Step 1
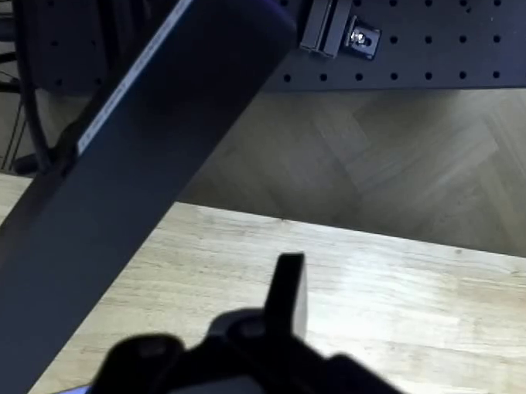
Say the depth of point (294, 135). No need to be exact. It's 5 ft away.
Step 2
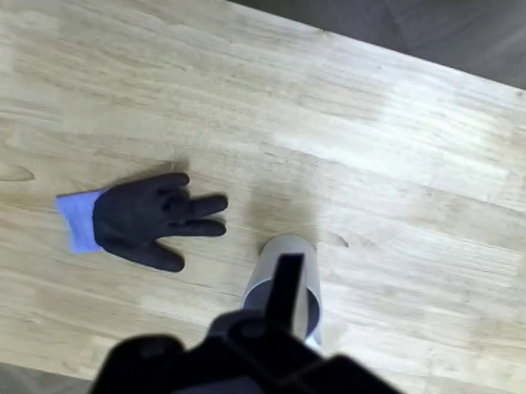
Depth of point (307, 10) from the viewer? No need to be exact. Maybe 4 ft.
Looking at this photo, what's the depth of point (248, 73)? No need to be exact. Around 2 ft.
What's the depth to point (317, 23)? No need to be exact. About 4 ft.
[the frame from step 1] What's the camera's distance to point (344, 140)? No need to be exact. 5 ft.
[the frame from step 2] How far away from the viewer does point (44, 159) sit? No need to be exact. Maybe 2 ft.
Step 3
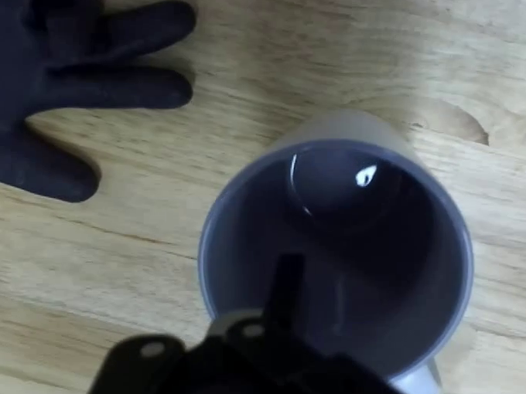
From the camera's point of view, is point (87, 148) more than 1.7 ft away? Nope.
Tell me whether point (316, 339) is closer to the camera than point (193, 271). Yep.
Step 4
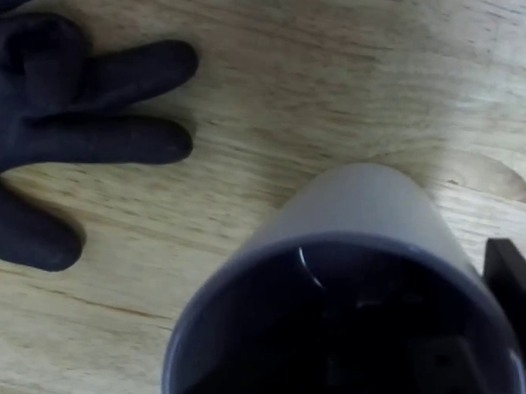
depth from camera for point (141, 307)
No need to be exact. Roughly 1 ft from the viewpoint.
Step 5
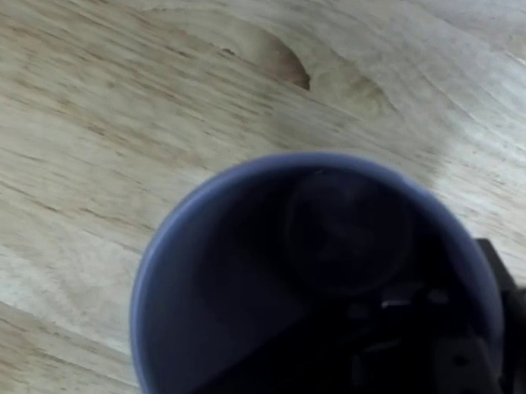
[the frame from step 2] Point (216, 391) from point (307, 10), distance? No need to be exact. About 4 ft, straight-line.
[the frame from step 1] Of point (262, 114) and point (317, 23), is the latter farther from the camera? Nope.
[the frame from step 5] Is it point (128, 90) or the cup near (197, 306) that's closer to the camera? The cup near (197, 306) sits closer.
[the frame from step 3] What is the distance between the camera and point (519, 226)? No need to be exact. Estimated at 1 ft.
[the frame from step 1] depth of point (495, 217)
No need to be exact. Approximately 5 ft.
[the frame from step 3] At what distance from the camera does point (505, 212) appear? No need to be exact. The depth is 1 ft.
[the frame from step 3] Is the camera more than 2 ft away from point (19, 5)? Nope.
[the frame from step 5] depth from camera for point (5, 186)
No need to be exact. Approximately 1 ft.
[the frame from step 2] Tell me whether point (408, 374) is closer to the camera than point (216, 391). Nope.
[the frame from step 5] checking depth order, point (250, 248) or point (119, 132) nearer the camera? Point (250, 248), I think.
